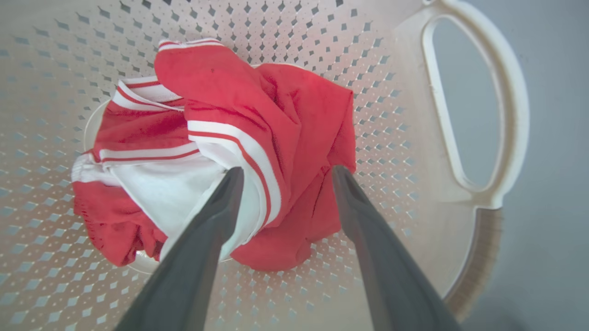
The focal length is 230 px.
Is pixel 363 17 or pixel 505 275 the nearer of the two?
pixel 363 17

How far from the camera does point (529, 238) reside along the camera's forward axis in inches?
12.00

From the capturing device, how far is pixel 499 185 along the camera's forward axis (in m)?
0.121

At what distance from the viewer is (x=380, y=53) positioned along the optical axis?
168mm

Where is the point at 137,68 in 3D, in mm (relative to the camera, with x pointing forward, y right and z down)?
(187, -131, -77)

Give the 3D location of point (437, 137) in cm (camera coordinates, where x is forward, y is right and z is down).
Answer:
(15.2, 9.9, -1.5)

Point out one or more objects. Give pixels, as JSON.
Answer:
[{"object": "wide white band", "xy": [258, 150]}]

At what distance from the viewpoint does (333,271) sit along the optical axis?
0.605ft

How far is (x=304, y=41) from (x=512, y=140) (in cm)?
16.3

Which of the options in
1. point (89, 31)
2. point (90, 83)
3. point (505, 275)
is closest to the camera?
point (89, 31)

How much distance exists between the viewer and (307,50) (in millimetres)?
204

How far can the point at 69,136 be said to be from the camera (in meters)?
0.185

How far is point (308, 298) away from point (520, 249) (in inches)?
13.58

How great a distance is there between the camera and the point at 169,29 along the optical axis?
6.36 inches

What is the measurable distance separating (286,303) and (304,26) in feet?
0.720

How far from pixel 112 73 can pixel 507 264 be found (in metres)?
0.524

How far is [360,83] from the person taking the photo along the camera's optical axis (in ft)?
0.650
